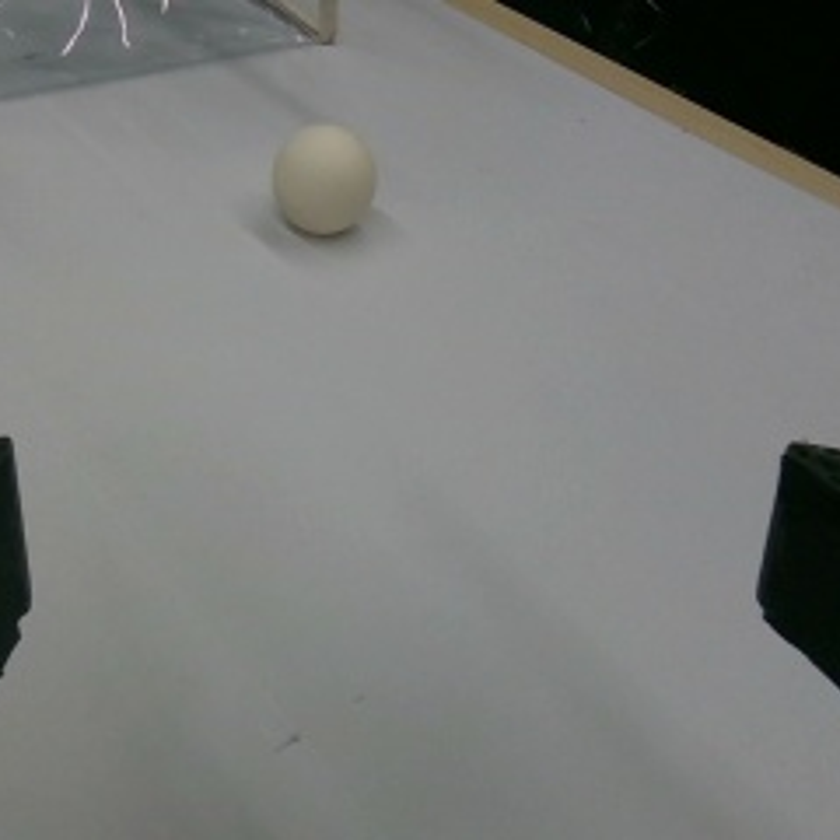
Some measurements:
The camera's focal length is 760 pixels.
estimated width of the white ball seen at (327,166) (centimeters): 4
